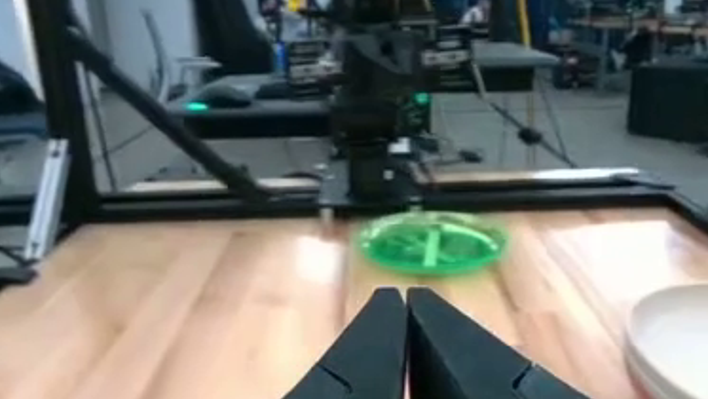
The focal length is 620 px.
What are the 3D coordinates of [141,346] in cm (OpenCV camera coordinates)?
(-16.9, 11.7, 48.2)

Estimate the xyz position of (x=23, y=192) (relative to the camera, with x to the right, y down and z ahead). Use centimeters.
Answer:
(-41.2, -0.8, 75.6)

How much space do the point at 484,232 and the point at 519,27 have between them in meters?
0.965

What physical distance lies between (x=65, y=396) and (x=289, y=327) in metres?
0.172

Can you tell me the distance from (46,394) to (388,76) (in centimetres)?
37.9

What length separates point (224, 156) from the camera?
1202 millimetres

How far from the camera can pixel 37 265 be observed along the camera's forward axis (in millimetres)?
648

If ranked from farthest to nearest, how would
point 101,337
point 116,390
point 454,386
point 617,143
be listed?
point 617,143, point 101,337, point 116,390, point 454,386

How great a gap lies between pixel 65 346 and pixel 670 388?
433 mm

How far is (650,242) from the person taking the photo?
655 millimetres

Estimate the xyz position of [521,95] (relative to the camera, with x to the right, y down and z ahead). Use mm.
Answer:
(335, -208, 1231)

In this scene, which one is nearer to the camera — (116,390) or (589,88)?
(116,390)

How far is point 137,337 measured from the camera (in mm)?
499

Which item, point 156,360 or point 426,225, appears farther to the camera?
point 426,225

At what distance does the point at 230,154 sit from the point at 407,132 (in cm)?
52.1

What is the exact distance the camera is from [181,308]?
0.544 metres

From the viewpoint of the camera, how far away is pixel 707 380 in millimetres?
392

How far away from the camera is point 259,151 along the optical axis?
119.4 centimetres

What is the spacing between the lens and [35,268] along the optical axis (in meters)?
0.637

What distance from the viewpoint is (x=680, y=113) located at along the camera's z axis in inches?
166.70

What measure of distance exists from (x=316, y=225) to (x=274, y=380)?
1.050 feet

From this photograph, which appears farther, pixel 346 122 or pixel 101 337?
pixel 346 122

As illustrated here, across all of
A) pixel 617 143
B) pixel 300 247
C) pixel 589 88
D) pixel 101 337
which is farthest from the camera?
pixel 589 88
